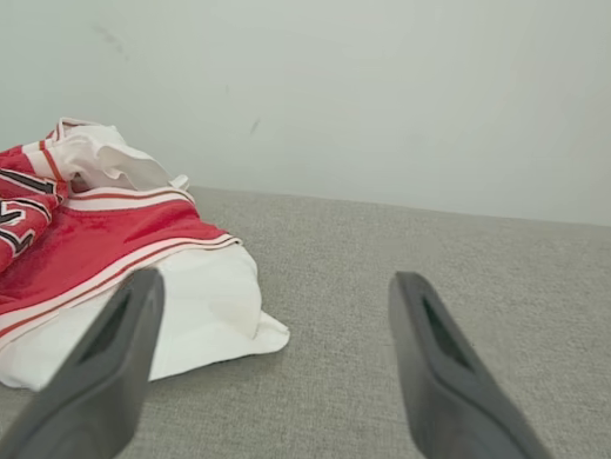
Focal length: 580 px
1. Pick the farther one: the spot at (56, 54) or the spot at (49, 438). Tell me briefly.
Probably the spot at (56, 54).
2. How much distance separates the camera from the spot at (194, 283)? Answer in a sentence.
I'd estimate 27.4 cm.
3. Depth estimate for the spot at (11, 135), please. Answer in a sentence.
Its depth is about 64.4 cm.
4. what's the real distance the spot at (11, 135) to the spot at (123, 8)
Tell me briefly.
Estimated: 20.6 cm.
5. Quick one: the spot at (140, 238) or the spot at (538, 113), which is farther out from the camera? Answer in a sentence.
That's the spot at (538, 113).
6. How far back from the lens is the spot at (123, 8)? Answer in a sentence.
Its depth is about 57.3 cm.
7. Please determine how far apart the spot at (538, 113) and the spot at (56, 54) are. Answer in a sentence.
My estimate is 51.0 cm.
